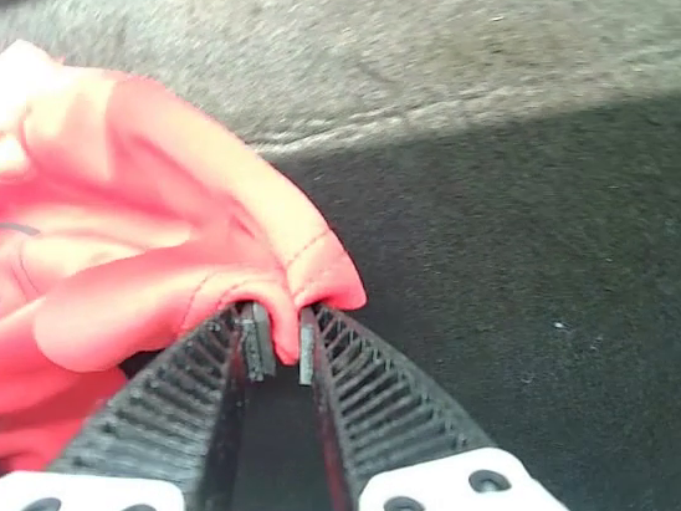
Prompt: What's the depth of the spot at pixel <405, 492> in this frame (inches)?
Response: 3.1 inches

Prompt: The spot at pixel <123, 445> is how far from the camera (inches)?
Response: 3.4 inches

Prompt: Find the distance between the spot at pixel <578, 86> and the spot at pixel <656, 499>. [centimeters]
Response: 19.5 centimeters

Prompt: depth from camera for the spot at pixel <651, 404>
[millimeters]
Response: 262 millimeters

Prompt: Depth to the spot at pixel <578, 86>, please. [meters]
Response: 0.256 meters

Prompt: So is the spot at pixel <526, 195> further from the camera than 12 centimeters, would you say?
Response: Yep

